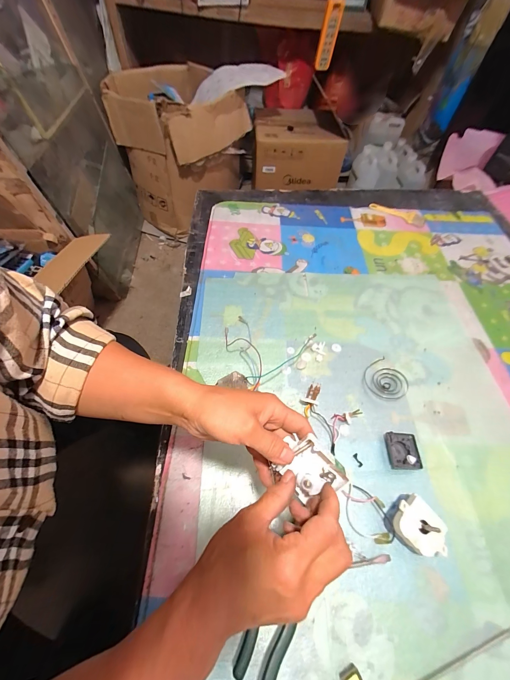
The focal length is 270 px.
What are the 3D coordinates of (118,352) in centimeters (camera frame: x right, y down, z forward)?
(-14.8, 1.3, 29.2)

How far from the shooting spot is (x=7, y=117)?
586 millimetres

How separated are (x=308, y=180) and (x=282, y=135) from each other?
188 mm

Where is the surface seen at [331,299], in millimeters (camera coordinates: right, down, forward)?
(183, -97, 647)

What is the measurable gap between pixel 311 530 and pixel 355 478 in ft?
0.85

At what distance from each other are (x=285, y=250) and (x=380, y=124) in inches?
39.73

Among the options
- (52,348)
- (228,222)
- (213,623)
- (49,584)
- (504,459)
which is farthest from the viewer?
(228,222)

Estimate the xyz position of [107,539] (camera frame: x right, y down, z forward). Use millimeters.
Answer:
(-335, 454, 613)

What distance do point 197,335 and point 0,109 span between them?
0.62m

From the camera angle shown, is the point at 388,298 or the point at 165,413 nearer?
the point at 165,413

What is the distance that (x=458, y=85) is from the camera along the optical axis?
1.06 metres

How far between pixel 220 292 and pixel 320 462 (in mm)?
472

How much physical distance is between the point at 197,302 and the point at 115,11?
1050 millimetres

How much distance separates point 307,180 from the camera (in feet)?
3.65

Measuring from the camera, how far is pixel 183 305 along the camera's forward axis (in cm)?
63.8

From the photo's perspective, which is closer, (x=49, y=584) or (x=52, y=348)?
(x=52, y=348)

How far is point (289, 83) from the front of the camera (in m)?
1.27

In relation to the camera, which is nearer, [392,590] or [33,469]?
[33,469]

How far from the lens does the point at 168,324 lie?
98.4 centimetres

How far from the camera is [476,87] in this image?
3.305 feet

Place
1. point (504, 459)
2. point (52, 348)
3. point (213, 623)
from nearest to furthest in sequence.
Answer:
point (213, 623)
point (52, 348)
point (504, 459)

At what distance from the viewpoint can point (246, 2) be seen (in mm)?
885

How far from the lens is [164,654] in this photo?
0.594 feet
